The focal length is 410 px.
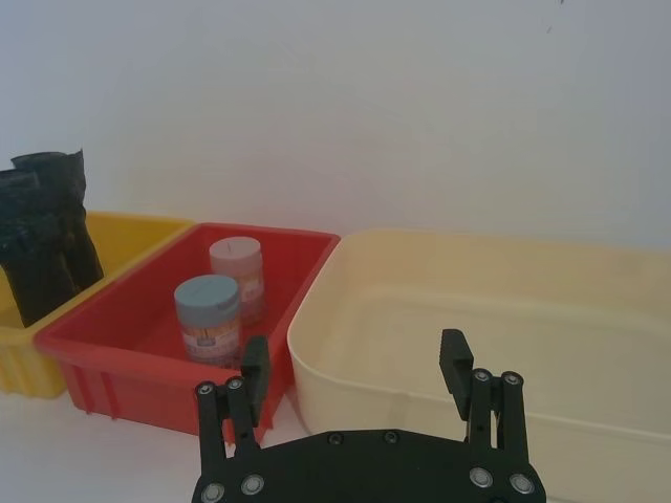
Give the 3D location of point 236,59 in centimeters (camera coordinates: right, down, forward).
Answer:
(-10.5, -21.0, 44.6)

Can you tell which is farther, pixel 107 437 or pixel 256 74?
pixel 256 74

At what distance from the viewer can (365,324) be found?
41.7 centimetres

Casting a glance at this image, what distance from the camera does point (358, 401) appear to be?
9.38 inches

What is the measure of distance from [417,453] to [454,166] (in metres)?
0.378

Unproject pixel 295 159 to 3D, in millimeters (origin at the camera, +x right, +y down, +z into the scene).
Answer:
(-44, -108, 485)

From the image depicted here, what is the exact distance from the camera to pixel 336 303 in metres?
0.409

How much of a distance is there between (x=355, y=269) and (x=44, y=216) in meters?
0.297

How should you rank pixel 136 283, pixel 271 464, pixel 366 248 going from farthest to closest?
1. pixel 366 248
2. pixel 136 283
3. pixel 271 464

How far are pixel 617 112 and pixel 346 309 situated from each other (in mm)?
313

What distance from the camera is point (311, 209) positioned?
0.509 m

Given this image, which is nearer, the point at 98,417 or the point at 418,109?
the point at 98,417

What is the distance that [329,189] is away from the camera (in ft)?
1.609

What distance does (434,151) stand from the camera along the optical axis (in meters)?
0.437

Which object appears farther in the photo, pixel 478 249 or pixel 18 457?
pixel 478 249

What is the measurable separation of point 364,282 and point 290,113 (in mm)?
205

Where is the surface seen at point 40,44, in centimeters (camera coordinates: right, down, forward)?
(-35.8, -25.4, 50.1)

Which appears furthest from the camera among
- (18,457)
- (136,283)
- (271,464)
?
(136,283)

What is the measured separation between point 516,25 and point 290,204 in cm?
29.9

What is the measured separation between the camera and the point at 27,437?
0.302 metres

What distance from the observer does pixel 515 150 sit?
1.357ft

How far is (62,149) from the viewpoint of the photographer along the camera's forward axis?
0.565m

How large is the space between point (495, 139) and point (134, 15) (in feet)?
1.356
